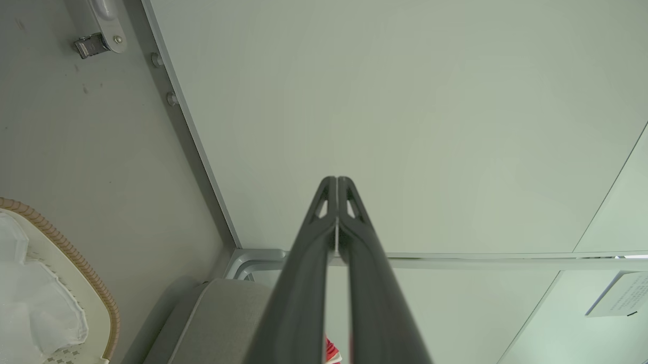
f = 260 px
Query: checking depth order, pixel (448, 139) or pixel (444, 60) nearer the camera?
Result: Pixel (444, 60).
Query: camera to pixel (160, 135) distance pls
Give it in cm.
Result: 66.2cm.
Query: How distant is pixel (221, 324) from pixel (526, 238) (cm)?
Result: 87.8cm.
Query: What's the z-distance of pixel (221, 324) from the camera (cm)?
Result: 61.9cm.
